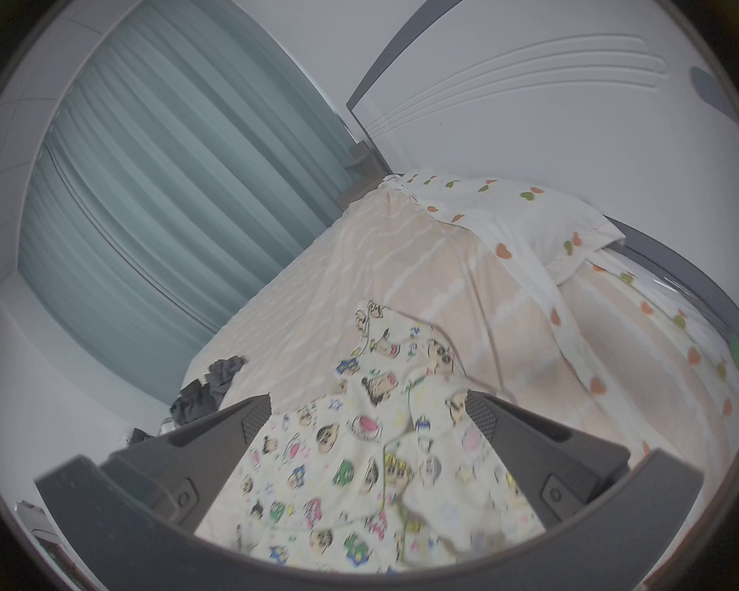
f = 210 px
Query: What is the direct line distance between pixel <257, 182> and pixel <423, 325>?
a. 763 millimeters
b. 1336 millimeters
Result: b.
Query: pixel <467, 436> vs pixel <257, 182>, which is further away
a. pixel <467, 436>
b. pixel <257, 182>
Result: b.
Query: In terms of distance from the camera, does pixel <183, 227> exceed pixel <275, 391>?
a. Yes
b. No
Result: a.
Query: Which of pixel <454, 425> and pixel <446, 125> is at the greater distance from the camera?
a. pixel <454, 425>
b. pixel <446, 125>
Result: b.
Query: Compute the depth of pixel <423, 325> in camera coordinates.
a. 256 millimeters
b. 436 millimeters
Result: a.
